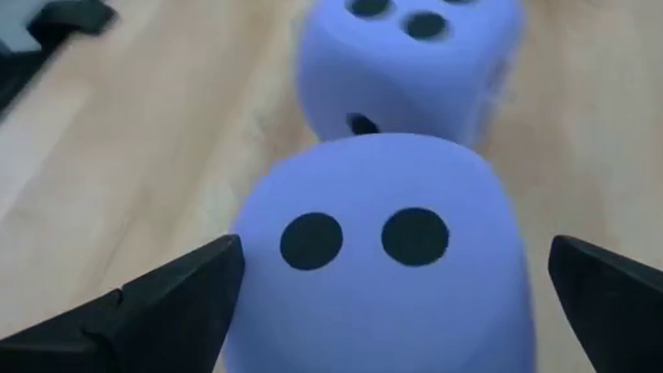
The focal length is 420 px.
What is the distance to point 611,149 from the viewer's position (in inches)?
7.66

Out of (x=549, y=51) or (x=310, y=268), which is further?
(x=549, y=51)

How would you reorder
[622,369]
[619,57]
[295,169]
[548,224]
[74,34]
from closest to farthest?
[622,369] < [295,169] < [548,224] < [619,57] < [74,34]

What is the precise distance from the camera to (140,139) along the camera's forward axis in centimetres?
20.8

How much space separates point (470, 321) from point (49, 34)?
10.78 inches

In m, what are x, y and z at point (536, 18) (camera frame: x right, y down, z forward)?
(0.121, -0.099, 0.238)

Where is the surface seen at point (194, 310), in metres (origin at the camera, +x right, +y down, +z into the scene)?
(-0.027, 0.024, 0.084)

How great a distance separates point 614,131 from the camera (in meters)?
0.200

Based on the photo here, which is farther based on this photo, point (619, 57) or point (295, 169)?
point (619, 57)

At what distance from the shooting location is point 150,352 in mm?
70

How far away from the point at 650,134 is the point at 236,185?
0.204m

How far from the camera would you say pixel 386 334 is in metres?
0.086

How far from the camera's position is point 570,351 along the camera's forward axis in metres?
0.154

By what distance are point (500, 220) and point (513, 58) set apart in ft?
0.537

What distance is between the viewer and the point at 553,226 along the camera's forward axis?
17.8cm

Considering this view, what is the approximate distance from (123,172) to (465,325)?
0.174 m

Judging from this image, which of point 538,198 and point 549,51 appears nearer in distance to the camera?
point 538,198

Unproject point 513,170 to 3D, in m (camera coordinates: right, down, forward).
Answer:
(0.085, -0.008, 0.192)

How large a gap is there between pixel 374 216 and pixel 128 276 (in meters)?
0.125

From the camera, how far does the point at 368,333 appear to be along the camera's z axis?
0.086 metres

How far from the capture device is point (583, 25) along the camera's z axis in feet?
0.767

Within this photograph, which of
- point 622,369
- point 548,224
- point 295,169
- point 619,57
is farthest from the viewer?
point 619,57

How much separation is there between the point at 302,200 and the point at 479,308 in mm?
49
